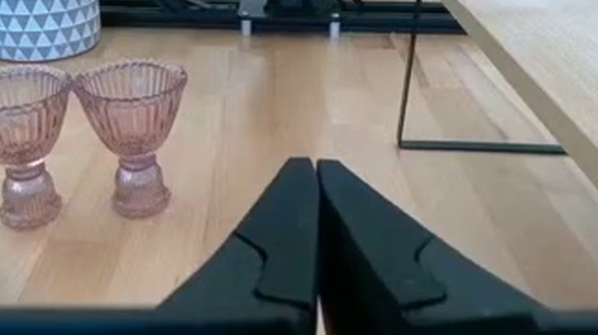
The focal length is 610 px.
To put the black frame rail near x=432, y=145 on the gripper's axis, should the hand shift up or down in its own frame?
down
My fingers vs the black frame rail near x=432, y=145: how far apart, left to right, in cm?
right: 12.4
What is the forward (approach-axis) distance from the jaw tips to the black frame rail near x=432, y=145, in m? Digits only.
0.341
